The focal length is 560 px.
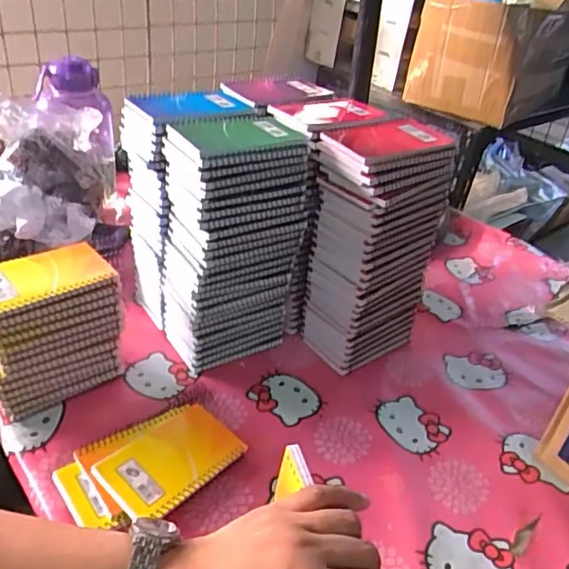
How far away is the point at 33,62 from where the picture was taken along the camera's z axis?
96.6 centimetres

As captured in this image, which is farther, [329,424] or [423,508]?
[329,424]

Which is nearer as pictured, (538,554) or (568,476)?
(538,554)

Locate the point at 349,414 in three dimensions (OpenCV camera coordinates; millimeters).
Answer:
(76, 152, 661)

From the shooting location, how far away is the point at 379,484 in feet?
1.92

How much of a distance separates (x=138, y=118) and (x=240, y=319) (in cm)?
26.0

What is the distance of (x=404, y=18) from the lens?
4.069 feet

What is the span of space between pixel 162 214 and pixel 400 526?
42.8 cm

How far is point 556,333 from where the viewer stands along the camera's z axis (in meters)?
0.83

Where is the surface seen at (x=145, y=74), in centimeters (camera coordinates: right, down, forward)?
(-28.4, -43.0, 115.7)

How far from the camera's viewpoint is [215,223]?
1.928 ft

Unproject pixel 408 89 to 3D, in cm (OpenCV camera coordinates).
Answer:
(26.2, -41.1, 118.6)

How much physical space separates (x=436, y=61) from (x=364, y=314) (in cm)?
67.7

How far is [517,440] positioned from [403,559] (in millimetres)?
213

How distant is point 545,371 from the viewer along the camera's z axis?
2.490 feet

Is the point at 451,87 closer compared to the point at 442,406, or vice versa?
the point at 442,406

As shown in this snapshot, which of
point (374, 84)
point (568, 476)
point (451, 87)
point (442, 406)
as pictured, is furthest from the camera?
point (374, 84)

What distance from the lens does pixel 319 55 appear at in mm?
1384

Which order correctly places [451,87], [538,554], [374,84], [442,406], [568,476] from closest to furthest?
[538,554] < [568,476] < [442,406] < [451,87] < [374,84]

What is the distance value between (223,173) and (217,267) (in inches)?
4.33

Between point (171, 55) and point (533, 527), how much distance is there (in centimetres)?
106.0

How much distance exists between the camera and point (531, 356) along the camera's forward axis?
30.59 inches

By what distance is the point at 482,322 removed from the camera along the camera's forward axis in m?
0.83
